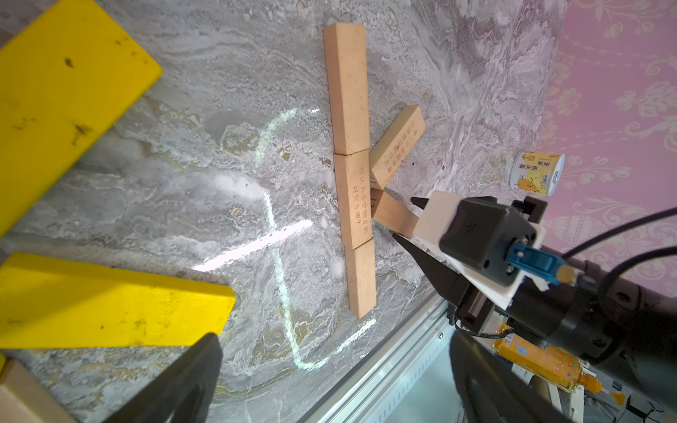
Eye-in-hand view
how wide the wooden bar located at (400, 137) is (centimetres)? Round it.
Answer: 3 centimetres
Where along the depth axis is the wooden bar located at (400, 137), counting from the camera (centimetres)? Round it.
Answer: 20 centimetres
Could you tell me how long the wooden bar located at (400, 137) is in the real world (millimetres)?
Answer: 78 millimetres
